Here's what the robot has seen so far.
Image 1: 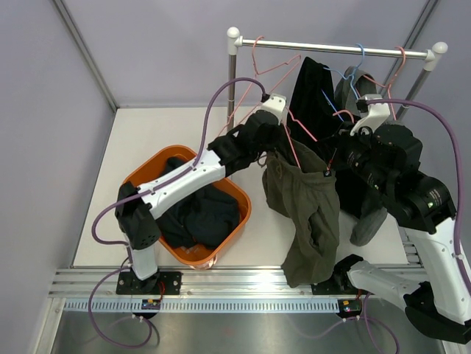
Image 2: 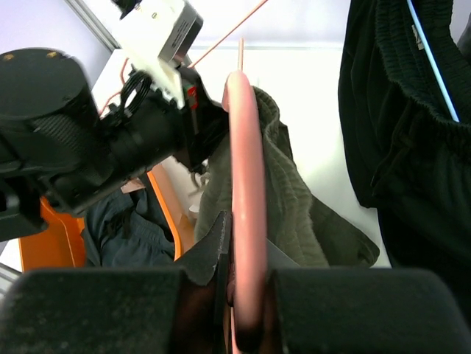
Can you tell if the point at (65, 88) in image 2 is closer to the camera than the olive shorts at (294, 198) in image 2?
Yep.
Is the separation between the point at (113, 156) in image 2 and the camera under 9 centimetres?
Nope.
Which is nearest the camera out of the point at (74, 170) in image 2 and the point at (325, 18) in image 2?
The point at (74, 170) in image 2.
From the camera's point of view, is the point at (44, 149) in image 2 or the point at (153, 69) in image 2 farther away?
The point at (153, 69) in image 2.
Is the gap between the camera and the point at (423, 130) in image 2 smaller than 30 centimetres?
Yep.
